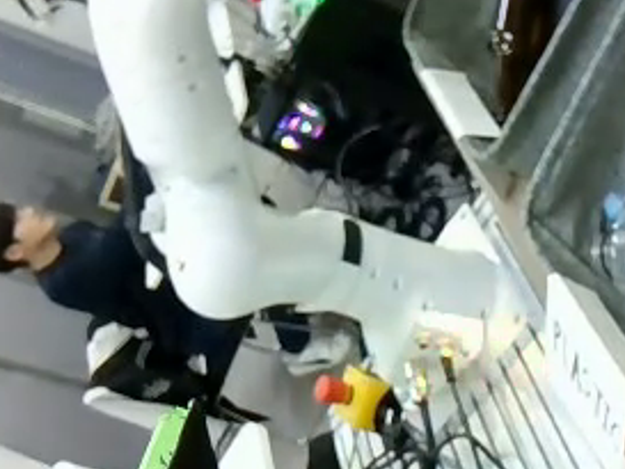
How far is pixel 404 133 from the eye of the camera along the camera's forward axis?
8.330 feet

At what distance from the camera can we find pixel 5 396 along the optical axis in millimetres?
4178

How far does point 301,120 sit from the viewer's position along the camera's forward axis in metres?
2.429

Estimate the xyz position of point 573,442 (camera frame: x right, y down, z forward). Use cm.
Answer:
(26.1, 21.3, 79.6)

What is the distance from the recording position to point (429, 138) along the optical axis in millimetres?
2553

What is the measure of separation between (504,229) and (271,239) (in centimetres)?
25.5

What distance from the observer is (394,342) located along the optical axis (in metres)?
1.023

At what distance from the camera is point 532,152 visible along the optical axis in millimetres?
671

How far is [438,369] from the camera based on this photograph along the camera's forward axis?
3.379 feet

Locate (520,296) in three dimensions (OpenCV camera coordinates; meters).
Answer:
(0.243, 0.073, 0.949)

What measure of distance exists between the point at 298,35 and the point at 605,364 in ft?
5.564

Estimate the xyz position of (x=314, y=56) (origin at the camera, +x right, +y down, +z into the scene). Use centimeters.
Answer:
(0.1, -48.9, 224.8)

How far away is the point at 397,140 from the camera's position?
2.550 meters

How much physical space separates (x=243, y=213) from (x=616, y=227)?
408mm

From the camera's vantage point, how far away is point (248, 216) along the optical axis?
87.2cm
